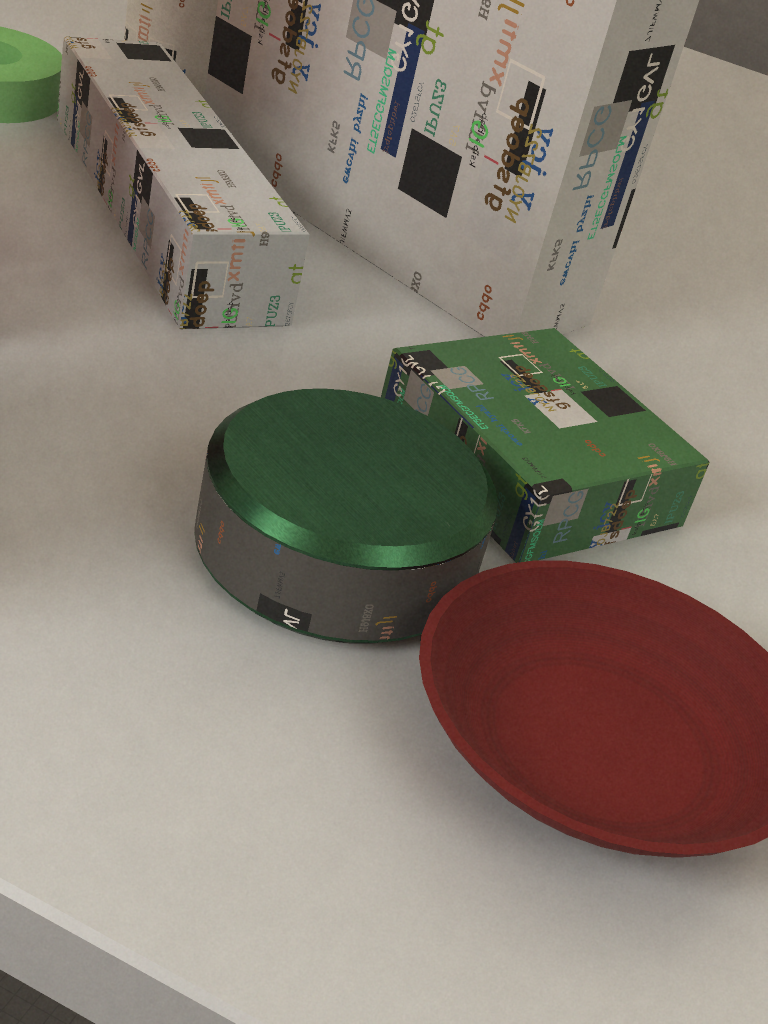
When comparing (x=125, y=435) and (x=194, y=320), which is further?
(x=194, y=320)

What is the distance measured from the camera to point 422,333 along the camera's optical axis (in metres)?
0.552

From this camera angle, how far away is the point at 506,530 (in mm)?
443

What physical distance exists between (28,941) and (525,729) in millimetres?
137

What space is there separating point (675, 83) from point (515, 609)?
585 millimetres

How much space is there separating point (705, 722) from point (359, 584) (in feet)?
0.341

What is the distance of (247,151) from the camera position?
623mm

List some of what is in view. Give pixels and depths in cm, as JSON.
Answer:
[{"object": "bowl", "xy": [605, 705], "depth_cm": 39.2}]

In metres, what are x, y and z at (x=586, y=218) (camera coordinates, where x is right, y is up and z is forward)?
(0.077, 0.111, 0.538)

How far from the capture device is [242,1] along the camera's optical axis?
59.8 cm

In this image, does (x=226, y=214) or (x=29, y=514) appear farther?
(x=226, y=214)

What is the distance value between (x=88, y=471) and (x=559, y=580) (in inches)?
5.78

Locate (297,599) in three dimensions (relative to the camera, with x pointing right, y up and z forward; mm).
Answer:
(-23, -24, 383)

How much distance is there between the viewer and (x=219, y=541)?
39.2 cm

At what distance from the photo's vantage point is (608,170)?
1.738ft

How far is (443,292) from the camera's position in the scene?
0.567 meters

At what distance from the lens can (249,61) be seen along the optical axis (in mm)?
605

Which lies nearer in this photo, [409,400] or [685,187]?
[409,400]
